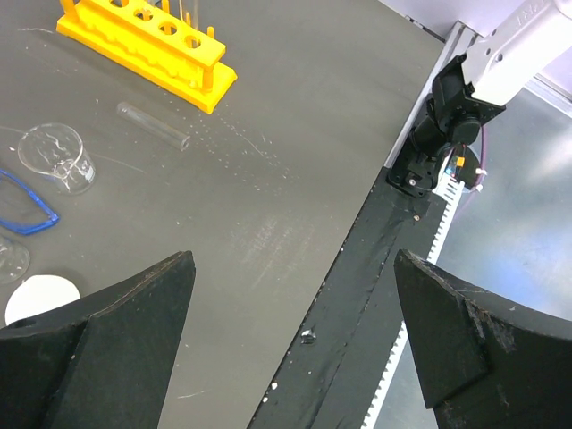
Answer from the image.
If the gripper needs to retreat from the loose tube, does it go right or left from the camera's viewpoint? Return JSON.
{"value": "right"}

Suppose two grippers wait at opposite side edges of the image. Which one, right or left, has the shorter reach to the loose tube? Return JSON.
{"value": "left"}

